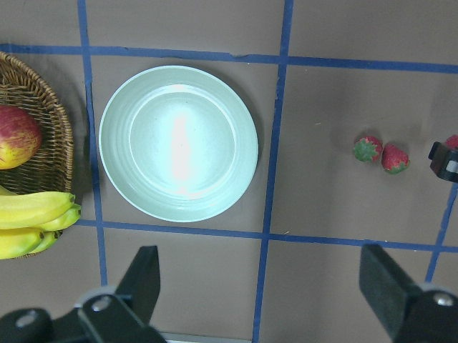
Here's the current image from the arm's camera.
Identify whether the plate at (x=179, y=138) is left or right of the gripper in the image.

Left

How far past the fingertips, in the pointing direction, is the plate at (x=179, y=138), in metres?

Around 0.274 meters

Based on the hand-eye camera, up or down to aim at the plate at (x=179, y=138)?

Up

